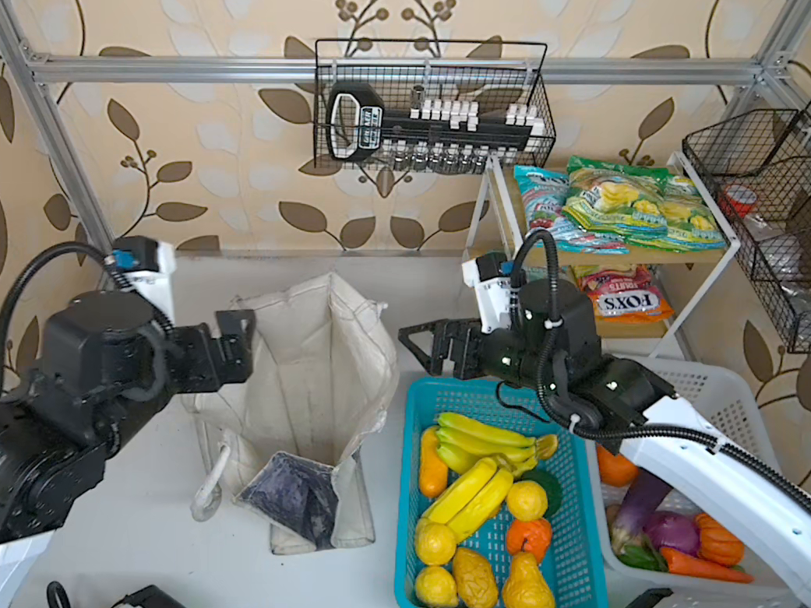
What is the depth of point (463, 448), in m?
0.893
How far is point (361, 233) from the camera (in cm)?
123.5
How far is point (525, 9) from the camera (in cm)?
88.3
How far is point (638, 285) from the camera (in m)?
0.924
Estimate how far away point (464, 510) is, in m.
0.808
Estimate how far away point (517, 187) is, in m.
0.825
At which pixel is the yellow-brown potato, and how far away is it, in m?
(474, 571), 0.779 m
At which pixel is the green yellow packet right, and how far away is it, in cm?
(691, 223), 76.2 cm
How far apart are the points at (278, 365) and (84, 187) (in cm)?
52.5
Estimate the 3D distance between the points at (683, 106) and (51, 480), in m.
1.104
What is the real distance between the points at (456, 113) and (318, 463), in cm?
53.1
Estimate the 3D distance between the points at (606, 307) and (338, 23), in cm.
61.1
